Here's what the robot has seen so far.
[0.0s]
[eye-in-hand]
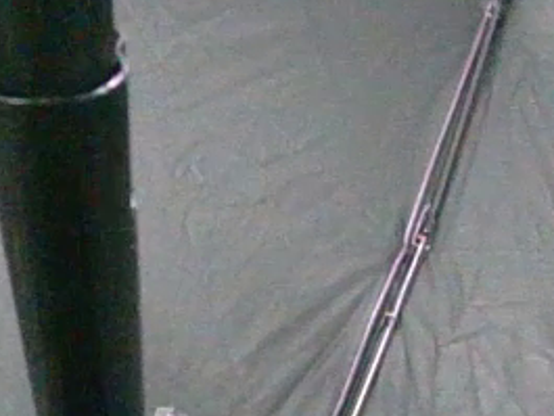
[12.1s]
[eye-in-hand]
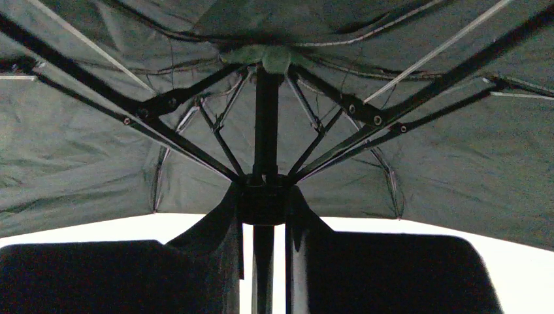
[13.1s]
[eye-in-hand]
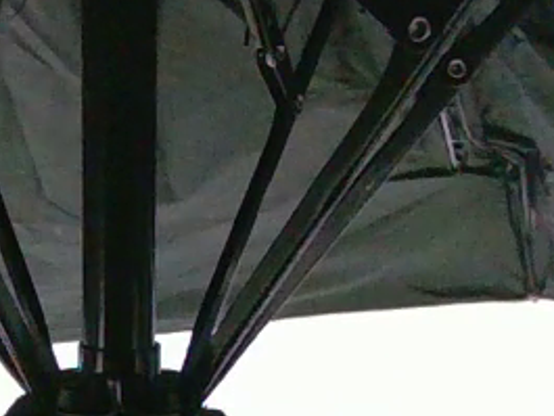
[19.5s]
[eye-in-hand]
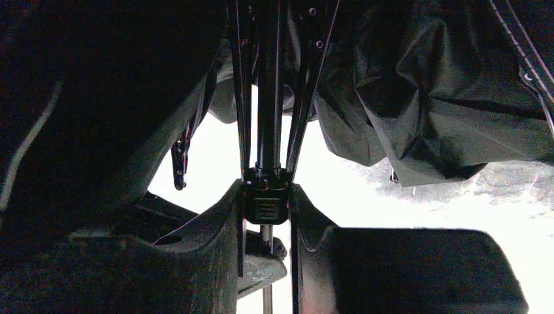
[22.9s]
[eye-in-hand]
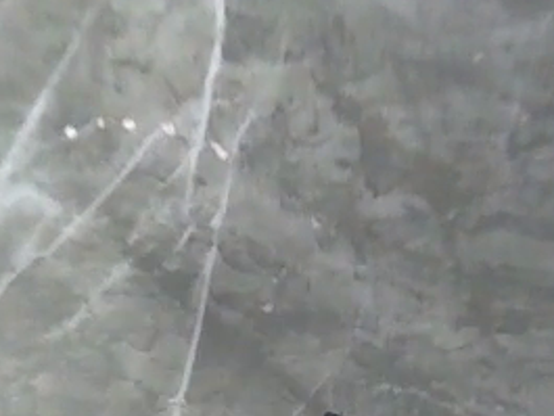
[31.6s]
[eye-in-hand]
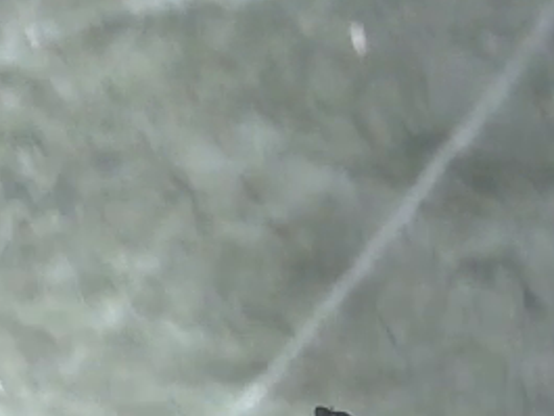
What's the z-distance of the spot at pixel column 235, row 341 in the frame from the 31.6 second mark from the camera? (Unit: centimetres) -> 22.4
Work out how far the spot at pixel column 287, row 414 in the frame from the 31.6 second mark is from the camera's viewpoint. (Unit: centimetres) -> 22.4
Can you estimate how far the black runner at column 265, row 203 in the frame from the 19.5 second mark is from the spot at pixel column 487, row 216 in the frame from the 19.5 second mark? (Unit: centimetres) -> 16.1
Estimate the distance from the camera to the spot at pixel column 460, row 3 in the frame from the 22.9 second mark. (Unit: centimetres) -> 20.4
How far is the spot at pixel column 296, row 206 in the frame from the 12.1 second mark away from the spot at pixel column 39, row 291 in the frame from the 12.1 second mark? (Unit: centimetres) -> 8.4
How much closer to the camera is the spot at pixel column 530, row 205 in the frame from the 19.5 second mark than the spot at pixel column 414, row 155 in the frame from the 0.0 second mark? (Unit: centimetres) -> 20.2
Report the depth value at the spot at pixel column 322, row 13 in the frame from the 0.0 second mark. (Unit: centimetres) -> 40.4
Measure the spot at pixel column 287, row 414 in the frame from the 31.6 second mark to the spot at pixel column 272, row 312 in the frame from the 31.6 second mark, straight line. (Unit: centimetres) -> 2.6
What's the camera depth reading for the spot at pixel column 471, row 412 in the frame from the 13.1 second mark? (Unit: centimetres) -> 70.5
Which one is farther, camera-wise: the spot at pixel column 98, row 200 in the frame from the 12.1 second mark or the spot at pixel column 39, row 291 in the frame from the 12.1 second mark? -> spot at pixel column 98, row 200 in the frame from the 12.1 second mark
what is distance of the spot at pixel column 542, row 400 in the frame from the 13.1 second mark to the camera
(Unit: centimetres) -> 72.1
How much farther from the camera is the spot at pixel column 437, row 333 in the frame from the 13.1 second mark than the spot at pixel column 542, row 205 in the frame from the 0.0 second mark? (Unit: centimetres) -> 36.6
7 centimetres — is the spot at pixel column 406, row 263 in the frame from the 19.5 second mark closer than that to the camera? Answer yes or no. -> Yes
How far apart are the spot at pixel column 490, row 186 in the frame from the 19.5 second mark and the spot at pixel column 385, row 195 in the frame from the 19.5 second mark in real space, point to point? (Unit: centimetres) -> 8.1
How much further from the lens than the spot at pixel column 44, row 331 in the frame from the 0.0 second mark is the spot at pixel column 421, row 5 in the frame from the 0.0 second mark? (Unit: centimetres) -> 33.8
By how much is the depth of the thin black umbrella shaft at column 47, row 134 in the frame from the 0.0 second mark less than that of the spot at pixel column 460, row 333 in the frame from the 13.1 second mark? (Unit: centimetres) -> 66.5
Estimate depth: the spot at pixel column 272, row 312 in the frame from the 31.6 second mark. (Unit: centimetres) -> 22.5
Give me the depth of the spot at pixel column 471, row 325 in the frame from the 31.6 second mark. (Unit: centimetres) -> 22.5
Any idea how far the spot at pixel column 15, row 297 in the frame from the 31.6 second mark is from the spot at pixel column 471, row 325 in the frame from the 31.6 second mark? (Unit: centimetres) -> 11.3
